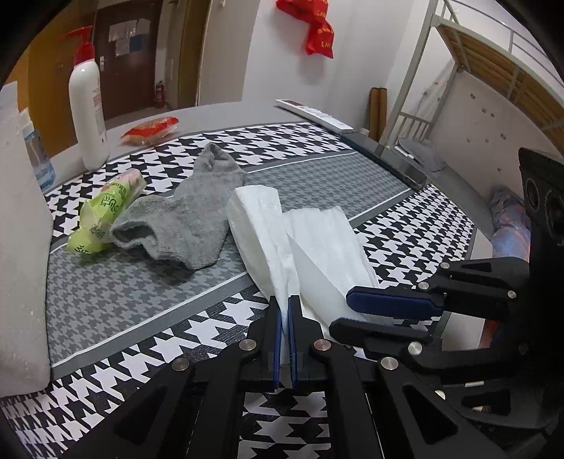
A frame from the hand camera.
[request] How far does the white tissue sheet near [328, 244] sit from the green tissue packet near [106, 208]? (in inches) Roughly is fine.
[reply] 7
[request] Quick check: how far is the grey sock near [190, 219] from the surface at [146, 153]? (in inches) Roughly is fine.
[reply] 6
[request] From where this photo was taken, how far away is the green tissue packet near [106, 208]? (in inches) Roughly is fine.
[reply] 5
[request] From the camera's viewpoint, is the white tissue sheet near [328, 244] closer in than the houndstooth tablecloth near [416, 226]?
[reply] Yes
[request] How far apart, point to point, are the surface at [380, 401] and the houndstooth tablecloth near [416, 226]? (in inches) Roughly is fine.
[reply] 9
